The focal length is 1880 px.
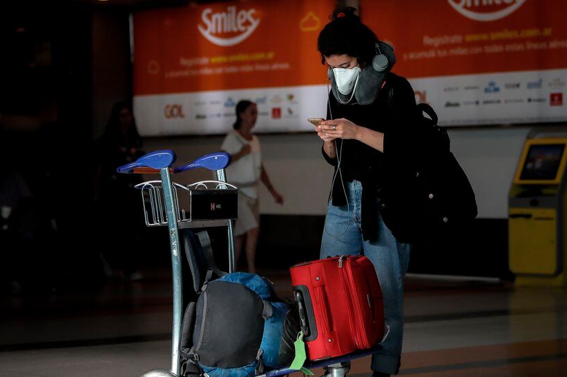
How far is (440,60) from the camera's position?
19.6m

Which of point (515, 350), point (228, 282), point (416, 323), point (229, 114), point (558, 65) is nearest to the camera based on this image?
point (228, 282)

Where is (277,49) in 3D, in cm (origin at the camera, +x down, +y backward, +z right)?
(-162, -2195, -6)

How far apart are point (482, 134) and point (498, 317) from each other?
5789 millimetres

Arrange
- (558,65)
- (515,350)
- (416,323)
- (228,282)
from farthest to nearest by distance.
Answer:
1. (558,65)
2. (416,323)
3. (515,350)
4. (228,282)

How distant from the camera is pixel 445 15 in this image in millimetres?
19527

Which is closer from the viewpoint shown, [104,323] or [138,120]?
[104,323]

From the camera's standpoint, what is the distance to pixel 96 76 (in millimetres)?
23742

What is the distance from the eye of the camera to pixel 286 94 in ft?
71.3

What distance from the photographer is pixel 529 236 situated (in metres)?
17.7

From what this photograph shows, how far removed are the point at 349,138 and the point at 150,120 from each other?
16.4m

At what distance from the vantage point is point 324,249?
8140mm

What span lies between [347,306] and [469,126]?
39.8 ft

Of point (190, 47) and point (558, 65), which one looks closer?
point (558, 65)

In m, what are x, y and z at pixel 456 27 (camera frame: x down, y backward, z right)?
(-1.66, -19.41, 1.78)

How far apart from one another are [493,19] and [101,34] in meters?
6.61

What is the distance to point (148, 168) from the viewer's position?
7570 millimetres

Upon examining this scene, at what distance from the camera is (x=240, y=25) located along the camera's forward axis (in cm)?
2252

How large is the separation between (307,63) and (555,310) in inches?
300

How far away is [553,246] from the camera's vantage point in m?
17.4

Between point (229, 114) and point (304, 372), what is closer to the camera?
point (304, 372)

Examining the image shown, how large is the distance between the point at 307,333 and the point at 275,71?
584 inches

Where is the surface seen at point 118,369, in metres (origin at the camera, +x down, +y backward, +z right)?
(0.94, -9.72, -0.85)
